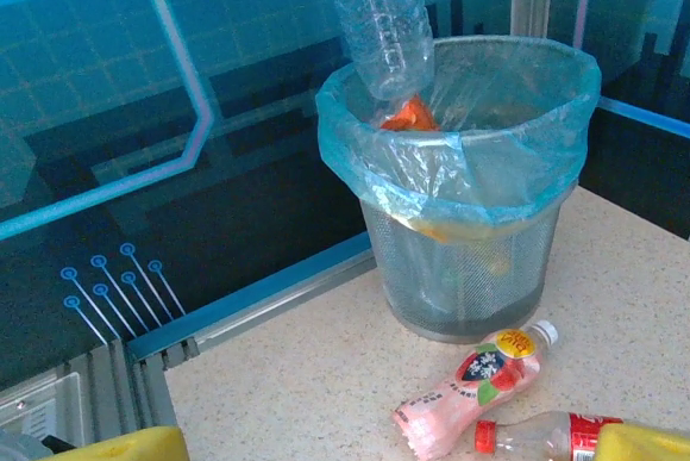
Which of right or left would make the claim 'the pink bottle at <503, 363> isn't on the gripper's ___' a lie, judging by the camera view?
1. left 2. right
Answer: 2
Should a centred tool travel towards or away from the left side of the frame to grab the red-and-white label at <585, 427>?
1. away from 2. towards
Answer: 1
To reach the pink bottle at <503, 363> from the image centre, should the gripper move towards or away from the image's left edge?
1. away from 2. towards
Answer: 1
